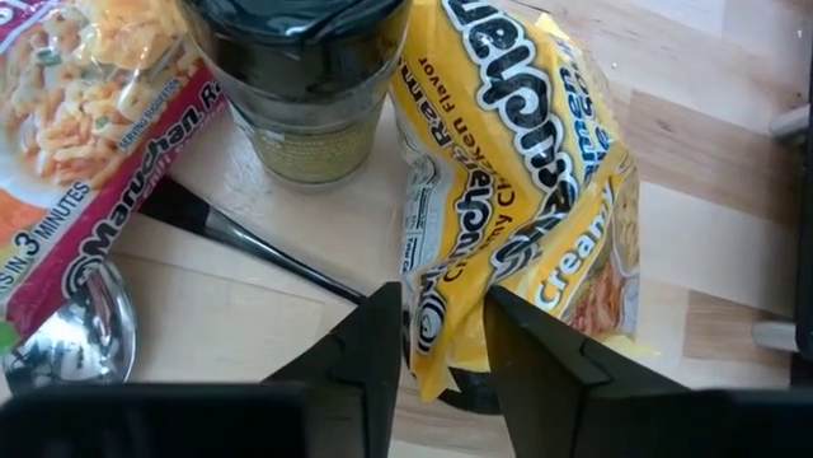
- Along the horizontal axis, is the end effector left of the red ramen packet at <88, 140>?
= Nope
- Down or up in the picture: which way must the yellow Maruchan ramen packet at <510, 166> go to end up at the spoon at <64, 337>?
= down
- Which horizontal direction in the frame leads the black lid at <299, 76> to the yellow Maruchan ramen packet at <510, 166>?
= right
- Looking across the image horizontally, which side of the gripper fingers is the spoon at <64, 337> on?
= left
